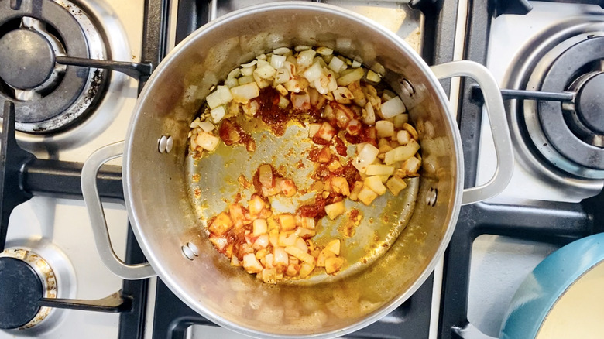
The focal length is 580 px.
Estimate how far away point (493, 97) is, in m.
0.387
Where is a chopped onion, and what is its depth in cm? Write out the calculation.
Pixel: (402, 152)
Endpoints: (384, 161), (419, 144)
Apparent size = √((419 − 384)² + (161 − 144)²) = 39 px
Actual size ≈ 3.2 cm
Depth = focal length × actual size / apparent size = 580 × 3.2 / 39 = 47.6 cm
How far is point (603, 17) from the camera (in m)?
0.450
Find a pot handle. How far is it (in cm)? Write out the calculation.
Pixel: (494, 122)
Endpoints: (472, 62), (500, 192)
Apparent size = √((500 − 472)² + (192 − 62)²) = 133 px
Actual size ≈ 9.0 cm
Depth = focal length × actual size / apparent size = 580 × 9.0 / 133 = 39.2 cm
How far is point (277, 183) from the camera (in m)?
0.489
